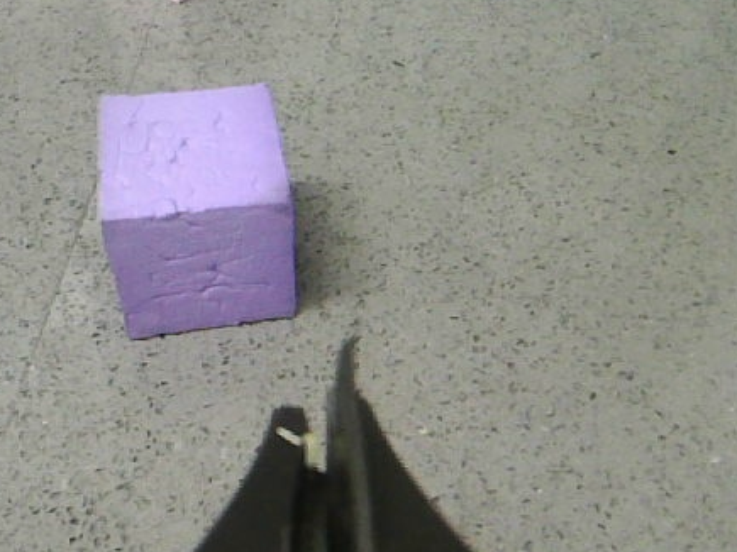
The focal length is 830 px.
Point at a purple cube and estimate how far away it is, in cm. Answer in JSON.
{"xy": [195, 187], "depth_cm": 25.7}
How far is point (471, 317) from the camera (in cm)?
29.5
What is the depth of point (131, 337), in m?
0.288
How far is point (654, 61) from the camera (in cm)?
39.7
